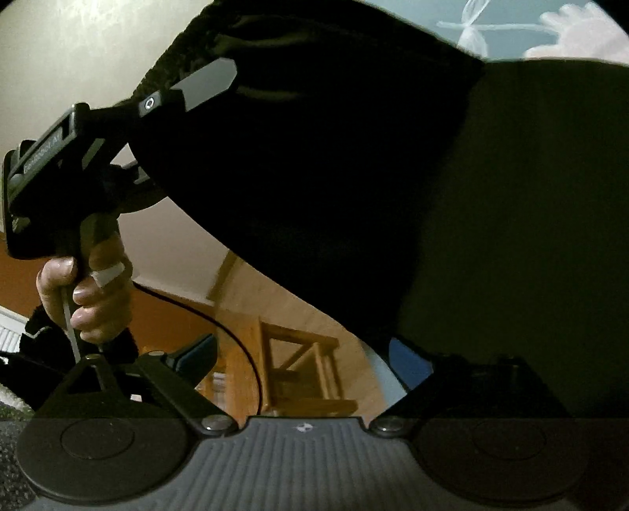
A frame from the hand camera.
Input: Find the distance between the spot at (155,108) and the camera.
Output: Approx. 10 cm
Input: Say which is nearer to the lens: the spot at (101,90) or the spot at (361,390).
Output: The spot at (361,390)
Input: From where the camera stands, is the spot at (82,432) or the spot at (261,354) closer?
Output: The spot at (82,432)
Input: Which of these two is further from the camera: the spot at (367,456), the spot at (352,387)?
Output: The spot at (352,387)
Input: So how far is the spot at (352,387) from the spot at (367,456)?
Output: Approx. 92 cm
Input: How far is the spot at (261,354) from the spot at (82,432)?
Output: Approx. 87 cm
